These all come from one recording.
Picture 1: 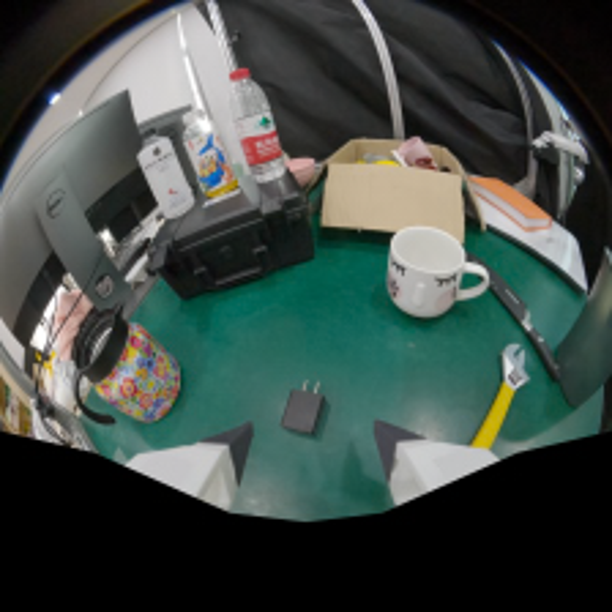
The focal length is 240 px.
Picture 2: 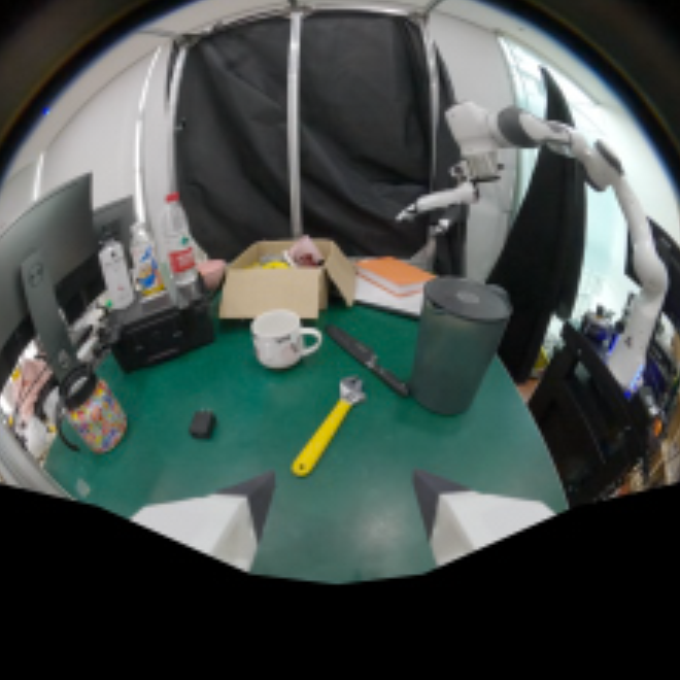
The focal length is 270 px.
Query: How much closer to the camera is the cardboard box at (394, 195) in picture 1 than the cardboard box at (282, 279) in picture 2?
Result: 10.6 inches
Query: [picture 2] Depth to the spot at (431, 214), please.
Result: roughly 33.7 inches
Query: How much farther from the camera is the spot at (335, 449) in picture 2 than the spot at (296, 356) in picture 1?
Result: 3.1 inches
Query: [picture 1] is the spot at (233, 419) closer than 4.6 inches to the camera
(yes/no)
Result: no
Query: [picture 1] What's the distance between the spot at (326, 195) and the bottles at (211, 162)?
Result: roughly 8.1 inches
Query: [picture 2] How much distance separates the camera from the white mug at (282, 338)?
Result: roughly 17.8 inches
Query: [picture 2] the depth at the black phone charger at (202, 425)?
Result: roughly 14.3 inches
